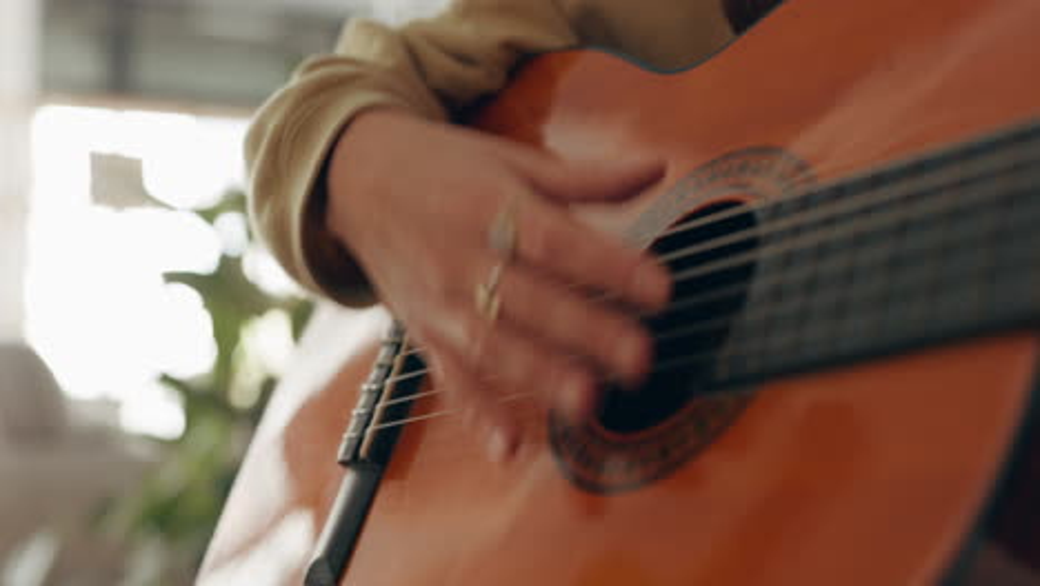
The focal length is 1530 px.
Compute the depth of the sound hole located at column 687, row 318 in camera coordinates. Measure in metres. approximately 0.525m
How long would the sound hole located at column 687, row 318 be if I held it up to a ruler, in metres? approximately 0.085m
